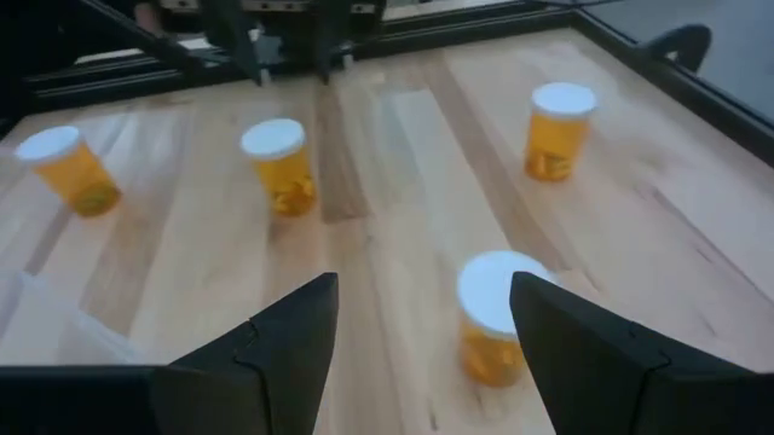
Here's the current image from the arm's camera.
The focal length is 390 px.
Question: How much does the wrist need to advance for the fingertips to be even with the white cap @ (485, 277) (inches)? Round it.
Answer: 3 inches

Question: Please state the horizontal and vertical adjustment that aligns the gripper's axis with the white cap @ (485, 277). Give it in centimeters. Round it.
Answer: Right by 3 centimeters and down by 3 centimeters

